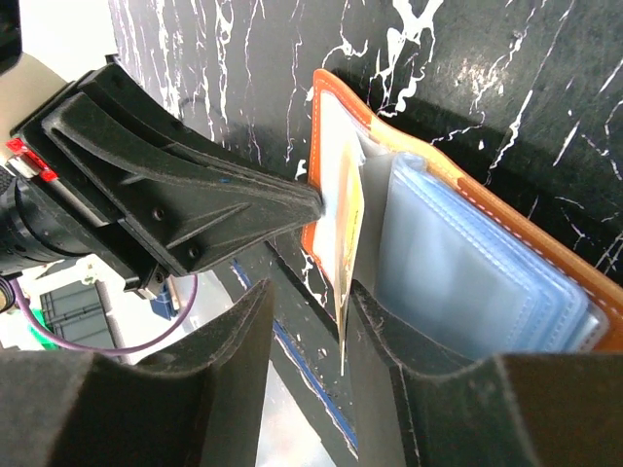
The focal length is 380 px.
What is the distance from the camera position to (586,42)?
9.0cm

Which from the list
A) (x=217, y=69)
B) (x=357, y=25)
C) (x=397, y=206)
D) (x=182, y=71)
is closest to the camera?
(x=397, y=206)

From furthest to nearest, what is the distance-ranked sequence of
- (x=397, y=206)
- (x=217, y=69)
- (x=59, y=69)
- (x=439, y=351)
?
(x=59, y=69), (x=217, y=69), (x=397, y=206), (x=439, y=351)

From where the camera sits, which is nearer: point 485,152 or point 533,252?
point 533,252

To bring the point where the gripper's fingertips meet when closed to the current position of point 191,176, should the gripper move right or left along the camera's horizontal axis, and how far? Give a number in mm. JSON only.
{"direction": "left", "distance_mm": 53}

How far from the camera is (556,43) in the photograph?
0.10 meters

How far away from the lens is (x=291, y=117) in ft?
0.69

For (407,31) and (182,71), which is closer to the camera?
(407,31)

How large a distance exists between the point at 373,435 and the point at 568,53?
10.1 cm

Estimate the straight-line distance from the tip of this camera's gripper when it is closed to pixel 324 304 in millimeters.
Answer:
92

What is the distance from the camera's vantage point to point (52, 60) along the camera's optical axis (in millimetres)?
563

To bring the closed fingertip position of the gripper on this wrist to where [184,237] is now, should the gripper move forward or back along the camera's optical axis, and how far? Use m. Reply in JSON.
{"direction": "forward", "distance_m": 0.043}

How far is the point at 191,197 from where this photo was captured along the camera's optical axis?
0.18 meters

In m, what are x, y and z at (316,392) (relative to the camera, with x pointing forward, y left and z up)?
(0.289, -0.004, -0.118)

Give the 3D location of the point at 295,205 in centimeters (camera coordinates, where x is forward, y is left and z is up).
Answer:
(18.8, 0.8, 1.6)

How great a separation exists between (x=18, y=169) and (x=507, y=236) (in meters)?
0.18

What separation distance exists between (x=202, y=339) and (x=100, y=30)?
661mm

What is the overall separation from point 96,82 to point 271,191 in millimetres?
90

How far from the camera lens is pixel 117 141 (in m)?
0.16

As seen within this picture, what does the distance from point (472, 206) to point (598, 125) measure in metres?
0.03

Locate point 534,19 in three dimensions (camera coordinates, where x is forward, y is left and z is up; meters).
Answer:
(0.097, -0.057, 0.056)

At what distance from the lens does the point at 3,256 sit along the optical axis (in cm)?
20.8

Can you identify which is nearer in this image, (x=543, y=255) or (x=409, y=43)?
(x=543, y=255)

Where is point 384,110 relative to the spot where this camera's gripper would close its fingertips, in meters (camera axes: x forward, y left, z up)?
(0.001, -0.030, 0.070)

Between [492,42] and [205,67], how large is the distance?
0.24 meters

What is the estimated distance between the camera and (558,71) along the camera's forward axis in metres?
0.10

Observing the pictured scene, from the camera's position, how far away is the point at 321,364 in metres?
0.28
